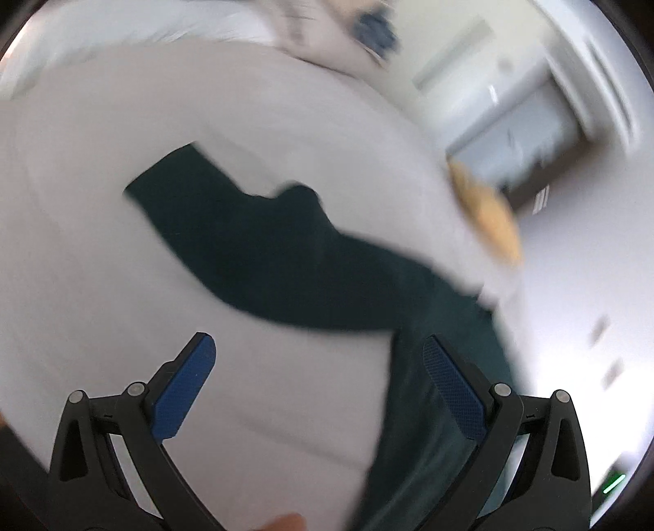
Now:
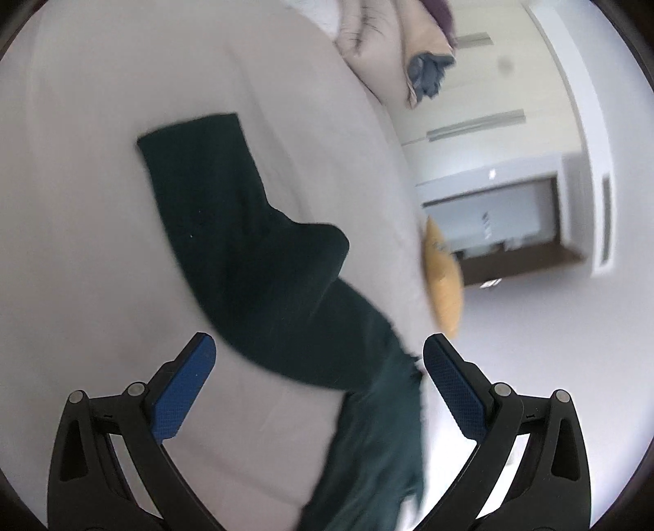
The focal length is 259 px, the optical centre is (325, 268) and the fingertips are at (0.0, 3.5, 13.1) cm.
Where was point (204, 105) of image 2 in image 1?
[170, 147]
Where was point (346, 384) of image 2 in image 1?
[390, 327]
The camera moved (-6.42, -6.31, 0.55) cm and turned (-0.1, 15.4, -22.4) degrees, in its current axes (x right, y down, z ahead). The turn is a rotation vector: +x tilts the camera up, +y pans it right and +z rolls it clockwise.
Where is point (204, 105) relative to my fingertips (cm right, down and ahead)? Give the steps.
Match in image 1: (170, 147)
Lens distortion: too large to triangulate
Estimated depth ≈ 18.8 cm
Right of the camera ≈ -11.3 cm
Down from the camera ≈ -15.3 cm
Offset = (right, down, depth) − fingertips = (-11.3, -15.3, 18.8) − (0.0, 3.5, 13.1) = (-11.3, -18.8, 5.7) cm
Between the fingers? no
